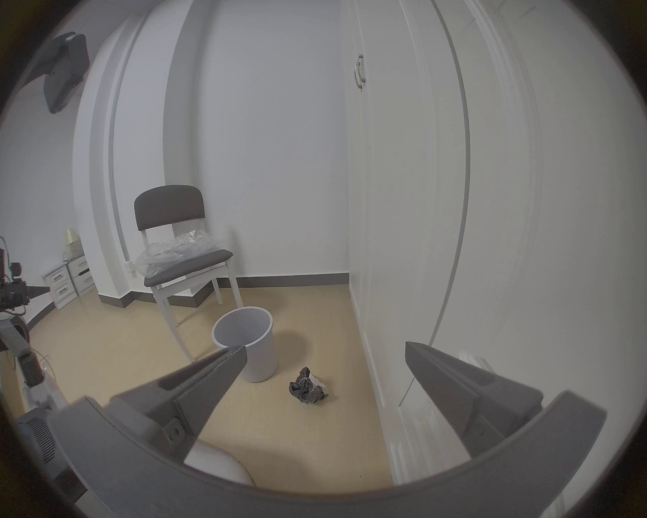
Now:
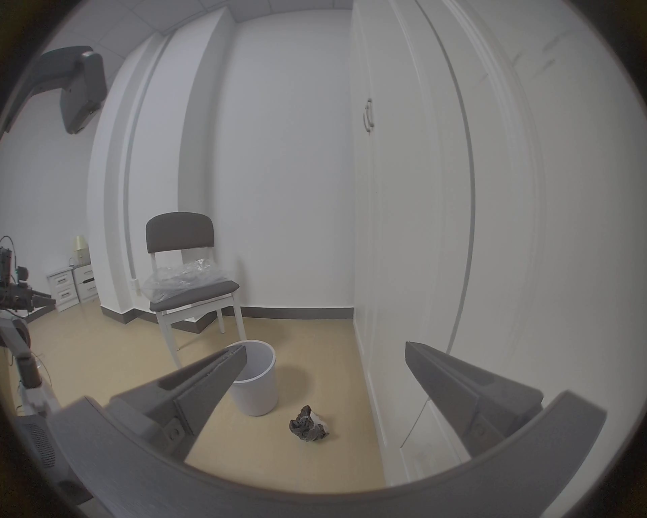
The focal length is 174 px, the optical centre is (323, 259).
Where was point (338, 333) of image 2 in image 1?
[334, 297]
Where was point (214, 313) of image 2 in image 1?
[210, 284]
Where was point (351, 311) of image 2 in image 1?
[346, 276]
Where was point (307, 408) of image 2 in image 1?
[306, 369]
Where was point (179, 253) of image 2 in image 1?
[170, 227]
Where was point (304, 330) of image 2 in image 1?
[300, 296]
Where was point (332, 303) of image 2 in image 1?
[328, 269]
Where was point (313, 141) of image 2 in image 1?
[303, 103]
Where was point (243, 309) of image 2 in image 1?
[238, 279]
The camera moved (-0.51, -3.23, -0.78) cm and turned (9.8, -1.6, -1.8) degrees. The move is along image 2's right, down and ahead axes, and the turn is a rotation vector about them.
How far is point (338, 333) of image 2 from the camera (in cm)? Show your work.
Match in image 1: (334, 297)
Lens distortion: small
Without the rotation = (334, 297) rotated by (-9.8, 1.6, 1.8) degrees = (338, 330)
Shift in y = 330 - 333 = -3 px, too small to triangulate
Depth by eye ≈ 108.4 cm
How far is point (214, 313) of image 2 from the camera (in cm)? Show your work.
Match in image 1: (210, 284)
Lens distortion: too large to triangulate
Depth by eye ≈ 120.1 cm
